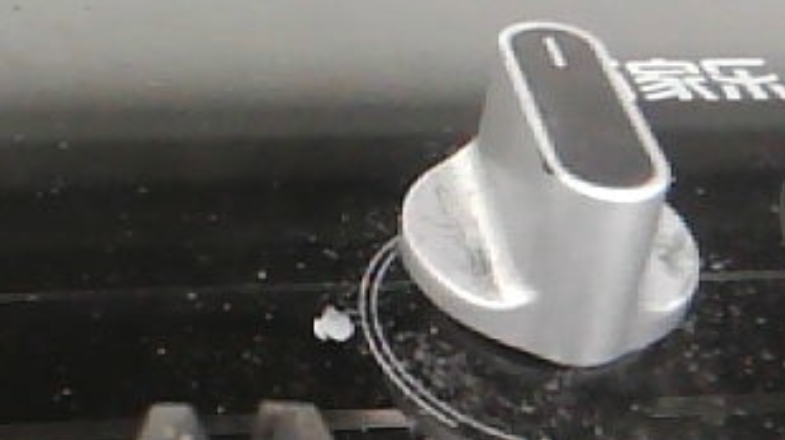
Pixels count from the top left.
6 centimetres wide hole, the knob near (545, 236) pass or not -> yes
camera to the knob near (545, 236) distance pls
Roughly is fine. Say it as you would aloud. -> sixteen centimetres
